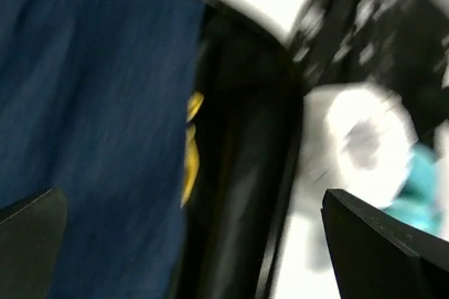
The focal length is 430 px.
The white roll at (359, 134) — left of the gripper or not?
nope
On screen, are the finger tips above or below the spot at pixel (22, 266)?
above
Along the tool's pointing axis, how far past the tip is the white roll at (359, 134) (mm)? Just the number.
194
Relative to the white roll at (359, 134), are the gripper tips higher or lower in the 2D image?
lower
